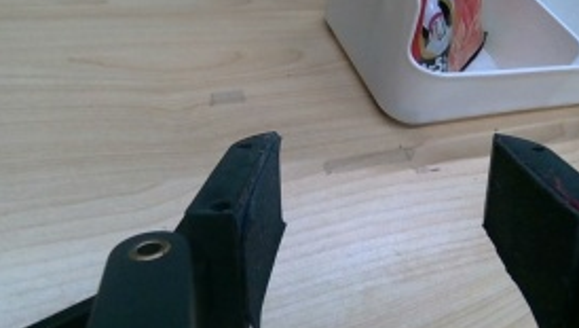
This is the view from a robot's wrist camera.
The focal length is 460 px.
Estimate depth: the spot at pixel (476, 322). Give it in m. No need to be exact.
Roughly 0.21 m
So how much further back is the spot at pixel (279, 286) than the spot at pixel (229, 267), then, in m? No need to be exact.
Roughly 0.13 m
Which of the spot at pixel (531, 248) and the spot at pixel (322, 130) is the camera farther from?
The spot at pixel (322, 130)
